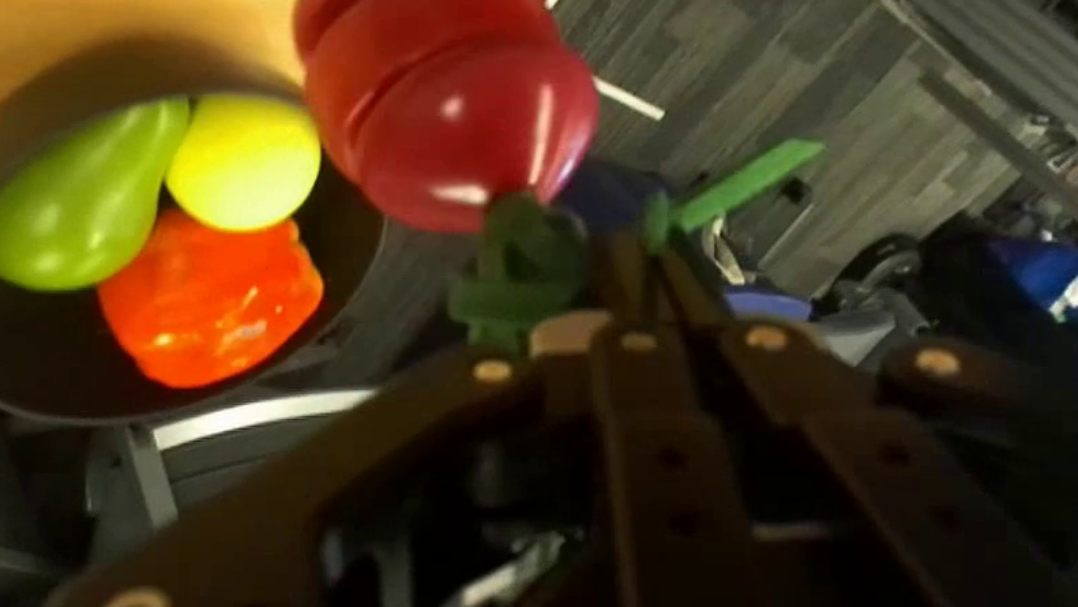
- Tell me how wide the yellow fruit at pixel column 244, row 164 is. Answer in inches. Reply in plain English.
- 1.9 inches, roughly.
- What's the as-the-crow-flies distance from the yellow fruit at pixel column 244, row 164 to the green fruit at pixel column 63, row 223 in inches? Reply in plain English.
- About 2.5 inches apart.
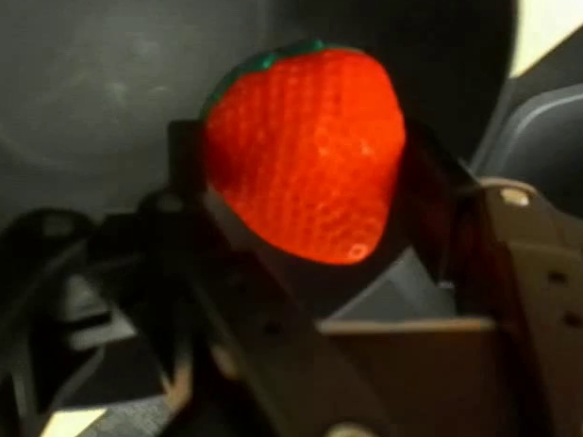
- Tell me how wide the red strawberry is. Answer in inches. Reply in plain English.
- 1.7 inches, roughly.
